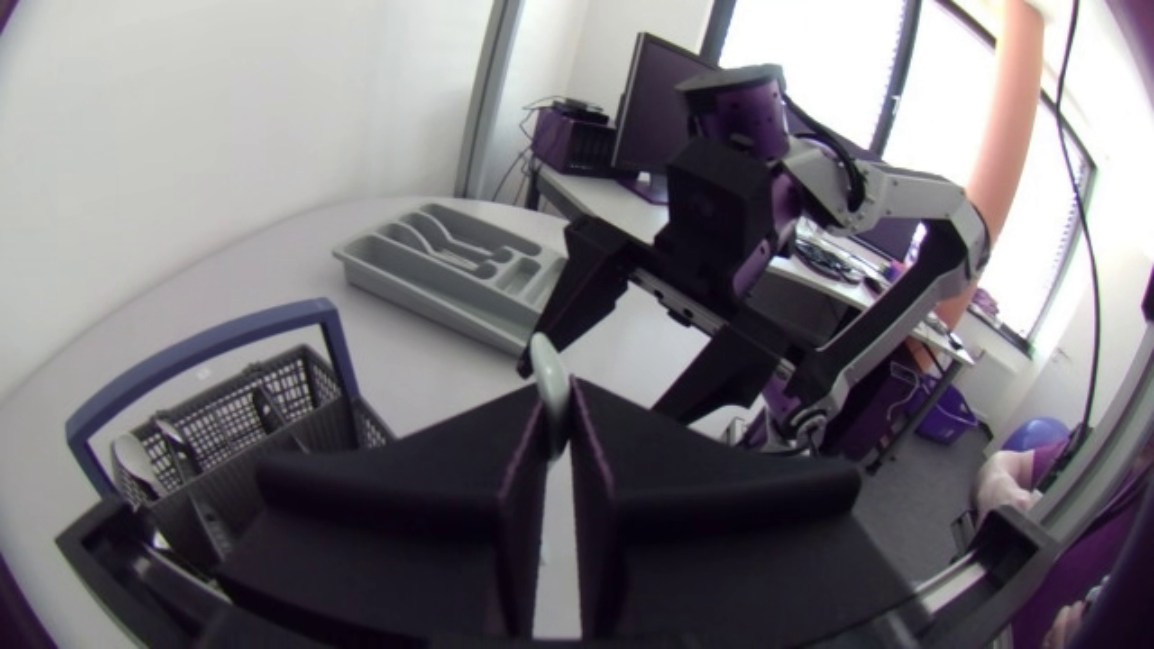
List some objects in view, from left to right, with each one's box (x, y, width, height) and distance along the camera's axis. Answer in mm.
- gray cutlery tray: [334, 204, 232, 151], 601 mm
- black computer monitor: [613, 32, 105, 172], 1195 mm
- black computer monitor: [851, 218, 69, 43], 1431 mm

